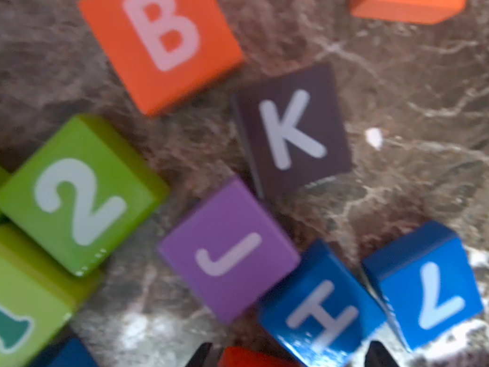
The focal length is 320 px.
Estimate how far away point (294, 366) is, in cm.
11.2
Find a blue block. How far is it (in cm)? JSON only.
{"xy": [320, 312], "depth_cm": 9.6}
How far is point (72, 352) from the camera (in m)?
0.098
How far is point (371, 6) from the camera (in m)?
0.091
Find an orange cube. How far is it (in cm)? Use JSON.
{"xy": [154, 16], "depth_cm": 7.8}
